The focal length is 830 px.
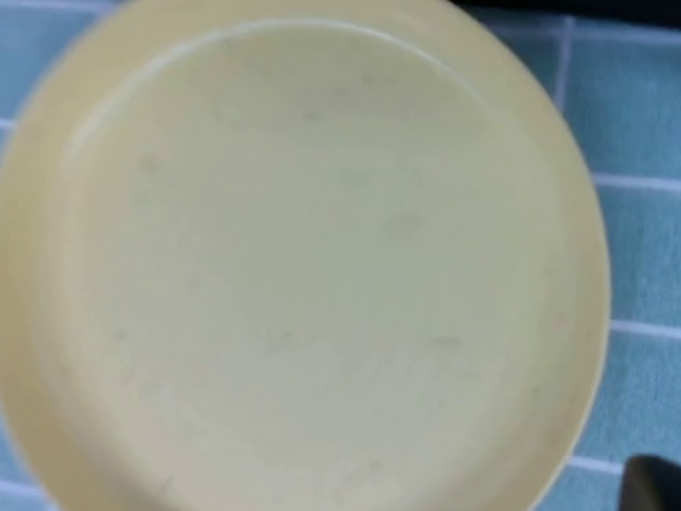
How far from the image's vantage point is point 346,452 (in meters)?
0.262

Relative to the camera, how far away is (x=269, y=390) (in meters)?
0.268

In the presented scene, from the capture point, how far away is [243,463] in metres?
0.269

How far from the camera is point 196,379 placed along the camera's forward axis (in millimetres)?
274

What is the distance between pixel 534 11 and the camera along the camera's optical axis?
0.253 meters

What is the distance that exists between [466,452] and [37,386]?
0.142 meters

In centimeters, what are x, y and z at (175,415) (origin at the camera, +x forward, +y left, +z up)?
(27.5, 5.5, -5.3)

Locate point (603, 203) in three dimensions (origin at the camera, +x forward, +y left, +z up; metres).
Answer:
(0.249, -0.078, 0.015)

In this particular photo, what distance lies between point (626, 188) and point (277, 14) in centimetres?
11.9

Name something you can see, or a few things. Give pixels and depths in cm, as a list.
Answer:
- plate (291, 276): 26.7 cm

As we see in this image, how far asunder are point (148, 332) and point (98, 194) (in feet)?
0.162

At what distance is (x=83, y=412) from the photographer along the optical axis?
27.8 centimetres

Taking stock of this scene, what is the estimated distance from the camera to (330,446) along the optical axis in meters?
0.263

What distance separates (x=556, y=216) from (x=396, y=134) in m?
0.055

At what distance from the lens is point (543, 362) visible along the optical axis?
0.247 metres
